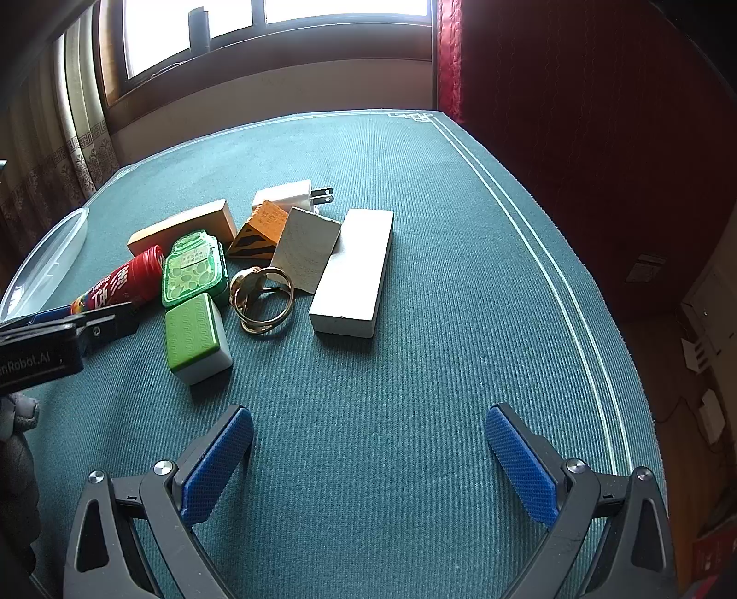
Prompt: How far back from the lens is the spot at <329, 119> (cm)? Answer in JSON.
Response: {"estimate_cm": 38.8}

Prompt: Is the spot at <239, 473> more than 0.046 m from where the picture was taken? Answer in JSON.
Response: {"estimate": true}

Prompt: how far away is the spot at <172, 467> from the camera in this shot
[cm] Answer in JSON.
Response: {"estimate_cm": 6.2}

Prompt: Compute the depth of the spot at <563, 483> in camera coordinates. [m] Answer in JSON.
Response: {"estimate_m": 0.057}

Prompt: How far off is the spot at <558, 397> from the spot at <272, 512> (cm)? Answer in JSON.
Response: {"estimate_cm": 13.8}

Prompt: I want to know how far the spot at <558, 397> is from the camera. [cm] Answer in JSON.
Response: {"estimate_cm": 11.3}

